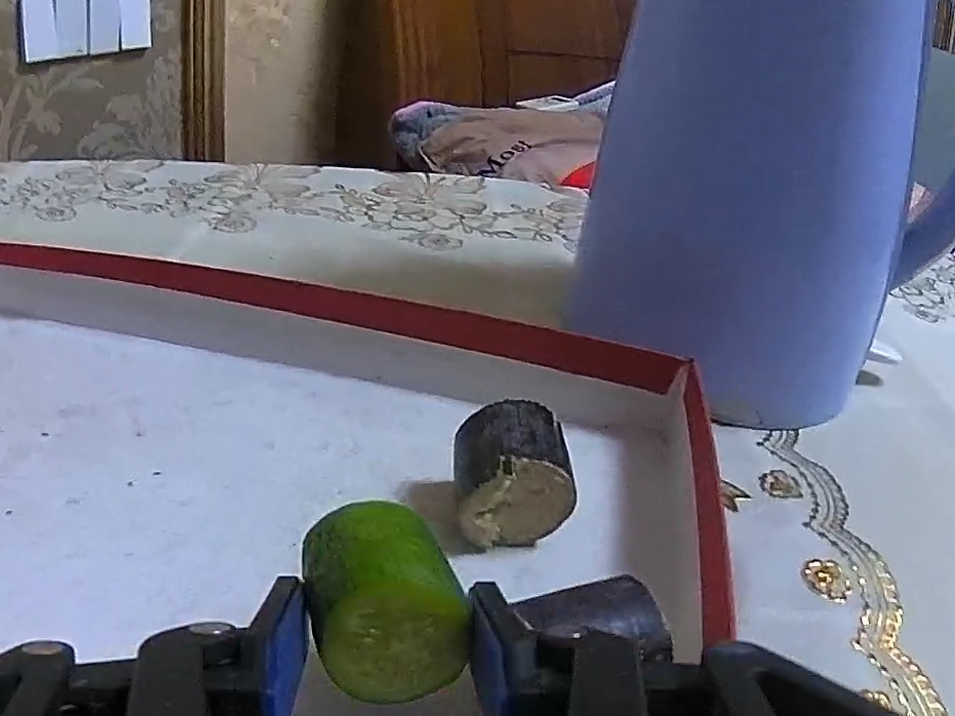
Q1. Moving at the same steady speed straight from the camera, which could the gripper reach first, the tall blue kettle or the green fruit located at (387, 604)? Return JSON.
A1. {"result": "the green fruit"}

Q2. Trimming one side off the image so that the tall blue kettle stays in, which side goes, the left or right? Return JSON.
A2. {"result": "left"}

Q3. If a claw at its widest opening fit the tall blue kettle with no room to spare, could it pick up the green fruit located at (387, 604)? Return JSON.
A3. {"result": "yes"}

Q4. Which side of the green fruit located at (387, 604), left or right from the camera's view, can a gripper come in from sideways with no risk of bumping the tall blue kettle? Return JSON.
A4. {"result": "left"}

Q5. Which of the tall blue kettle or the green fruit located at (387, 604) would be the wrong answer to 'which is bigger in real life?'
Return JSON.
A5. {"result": "the green fruit"}

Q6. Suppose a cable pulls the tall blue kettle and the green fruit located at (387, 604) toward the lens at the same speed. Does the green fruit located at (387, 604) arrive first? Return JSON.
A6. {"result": "yes"}

